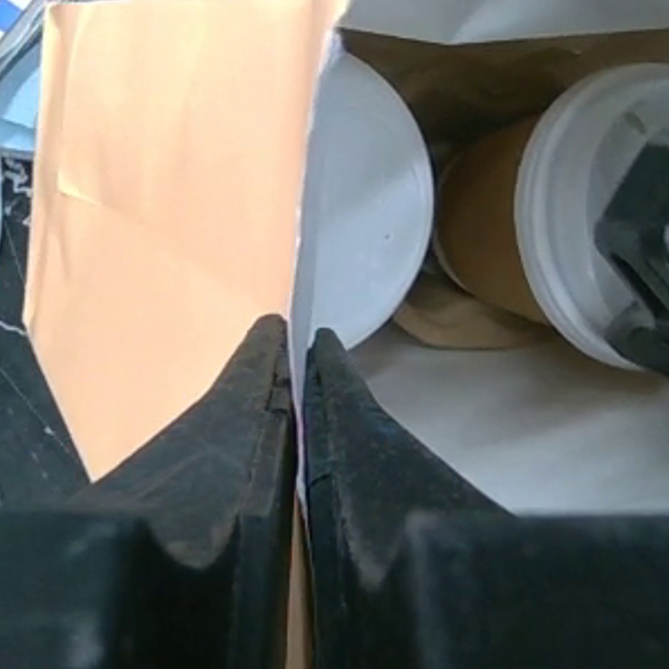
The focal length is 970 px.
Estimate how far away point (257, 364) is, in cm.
12.3
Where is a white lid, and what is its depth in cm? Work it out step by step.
Pixel: (649, 102)
Edge pixels: (558, 328), (642, 65)
Size in the image = √((642 − 558)² + (328 − 65)²) = 276 px
Physical size ≈ 7.5 cm
Distance = focal length × physical size ÷ size in the image = 970 × 7.5 ÷ 276 = 26.4 cm
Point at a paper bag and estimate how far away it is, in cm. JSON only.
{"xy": [194, 151], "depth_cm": 16.1}
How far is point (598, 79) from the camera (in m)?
0.264
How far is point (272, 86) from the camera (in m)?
0.140
